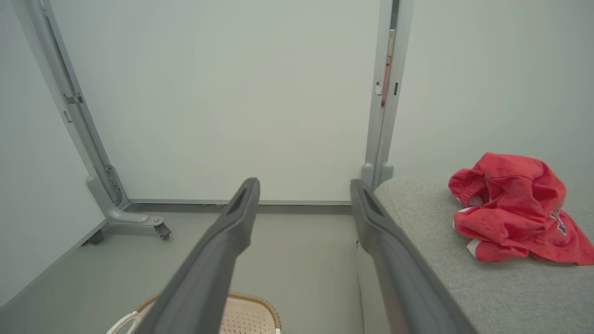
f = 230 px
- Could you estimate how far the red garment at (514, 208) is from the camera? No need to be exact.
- 10 inches
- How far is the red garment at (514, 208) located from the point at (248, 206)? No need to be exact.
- 13 inches
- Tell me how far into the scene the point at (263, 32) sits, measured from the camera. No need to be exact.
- 25 inches
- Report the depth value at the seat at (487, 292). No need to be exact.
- 9 inches
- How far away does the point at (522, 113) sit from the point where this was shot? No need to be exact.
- 27 inches
